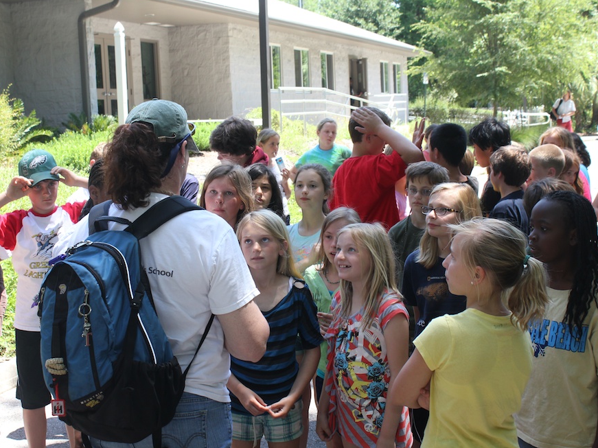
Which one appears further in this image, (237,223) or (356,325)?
(237,223)

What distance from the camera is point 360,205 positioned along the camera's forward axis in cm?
444

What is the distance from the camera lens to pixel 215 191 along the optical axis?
3868 millimetres

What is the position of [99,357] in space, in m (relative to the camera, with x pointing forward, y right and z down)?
(1.89, -0.59, 0.39)

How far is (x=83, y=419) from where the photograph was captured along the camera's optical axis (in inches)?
77.0

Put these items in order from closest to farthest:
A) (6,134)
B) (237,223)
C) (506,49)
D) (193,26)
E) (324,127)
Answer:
1. (237,223)
2. (324,127)
3. (6,134)
4. (193,26)
5. (506,49)

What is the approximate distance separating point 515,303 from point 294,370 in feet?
4.06

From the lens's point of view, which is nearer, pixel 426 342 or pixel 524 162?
pixel 426 342

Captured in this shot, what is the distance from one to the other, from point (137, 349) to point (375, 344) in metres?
1.34

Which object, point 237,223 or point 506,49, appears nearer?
point 237,223

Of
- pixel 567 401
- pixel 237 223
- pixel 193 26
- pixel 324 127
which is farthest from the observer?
pixel 193 26

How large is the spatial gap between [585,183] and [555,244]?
329cm

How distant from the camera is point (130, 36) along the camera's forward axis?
1959 centimetres

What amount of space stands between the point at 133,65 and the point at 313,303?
714 inches

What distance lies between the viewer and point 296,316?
319 centimetres

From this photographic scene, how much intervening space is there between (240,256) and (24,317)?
2.04 metres

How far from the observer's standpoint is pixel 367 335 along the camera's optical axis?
299 cm

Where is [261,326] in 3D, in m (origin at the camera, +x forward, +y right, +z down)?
(2.22, -0.13, 0.36)

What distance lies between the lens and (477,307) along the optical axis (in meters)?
2.39

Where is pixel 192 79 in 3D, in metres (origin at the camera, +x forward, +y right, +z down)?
(21.37, -3.54, -4.82)

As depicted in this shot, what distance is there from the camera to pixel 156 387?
1.97m

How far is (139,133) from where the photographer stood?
6.98ft

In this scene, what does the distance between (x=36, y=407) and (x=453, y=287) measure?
2499 mm
